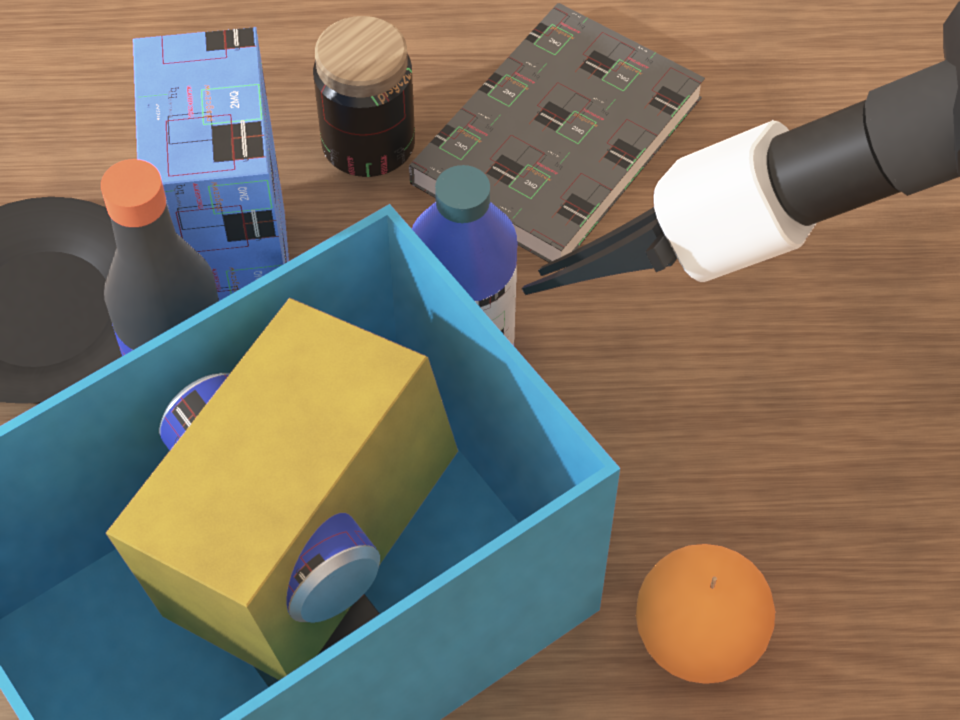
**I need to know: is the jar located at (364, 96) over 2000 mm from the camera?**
no

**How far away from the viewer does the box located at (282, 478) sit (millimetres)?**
863

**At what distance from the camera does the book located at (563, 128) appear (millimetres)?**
1173

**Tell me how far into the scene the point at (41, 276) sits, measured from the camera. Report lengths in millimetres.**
1130

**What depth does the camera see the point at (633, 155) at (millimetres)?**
1161

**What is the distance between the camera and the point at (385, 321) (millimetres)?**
1032

